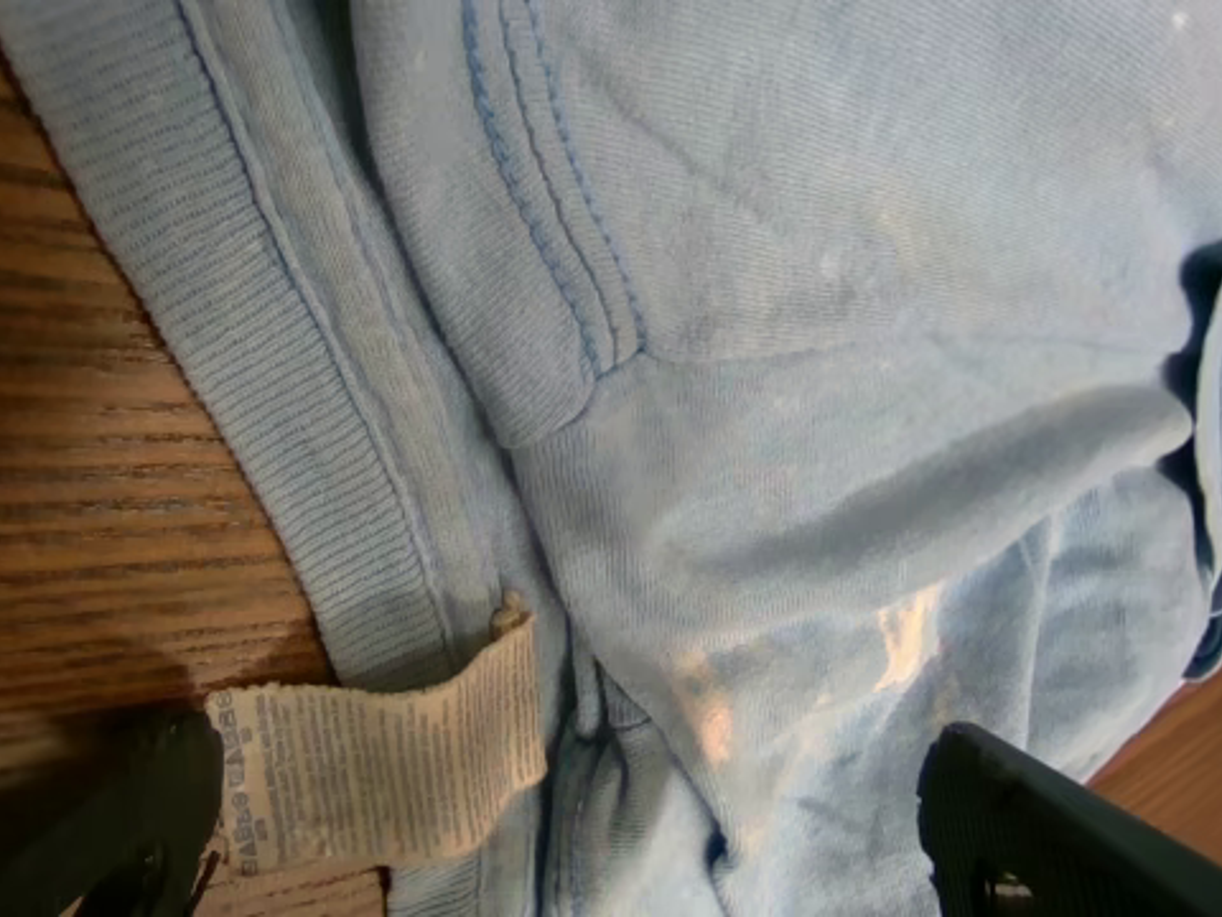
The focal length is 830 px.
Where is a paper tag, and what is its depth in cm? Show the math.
Location: (375, 778)
Edges: (223, 813), (534, 708)
Size in the image = √((534 - 223)² + (813 - 708)²) = 328 px
Actual size ≈ 4.3 cm
Depth = focal length × actual size / size in the image = 830 × 4.3 / 328 = 10.9 cm
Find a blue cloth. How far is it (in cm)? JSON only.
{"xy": [793, 329], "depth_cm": 12.7}
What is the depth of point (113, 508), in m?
0.085
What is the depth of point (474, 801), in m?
0.118
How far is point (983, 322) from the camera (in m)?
0.148
